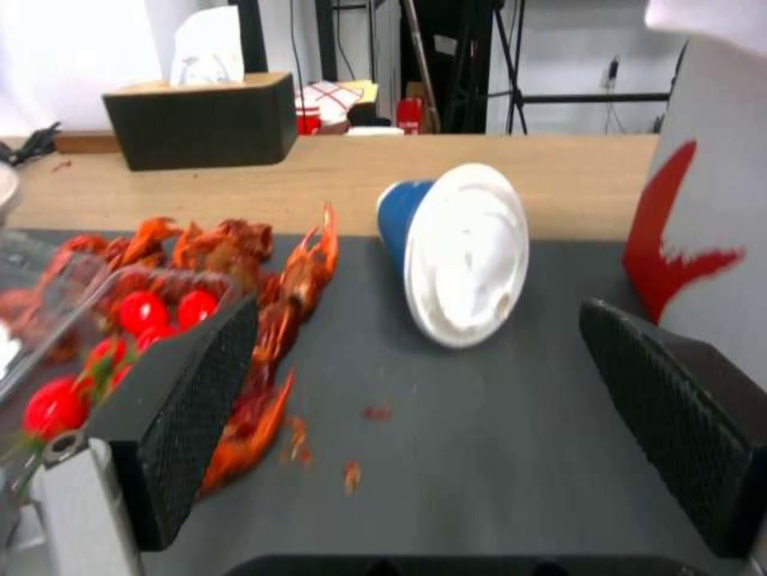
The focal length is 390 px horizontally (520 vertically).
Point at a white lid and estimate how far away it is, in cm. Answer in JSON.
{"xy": [467, 249], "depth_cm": 23.6}
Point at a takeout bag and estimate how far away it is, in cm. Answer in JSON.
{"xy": [696, 249], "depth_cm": 20.7}
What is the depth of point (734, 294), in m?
0.17
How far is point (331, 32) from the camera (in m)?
1.19
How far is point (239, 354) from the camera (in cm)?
10.6
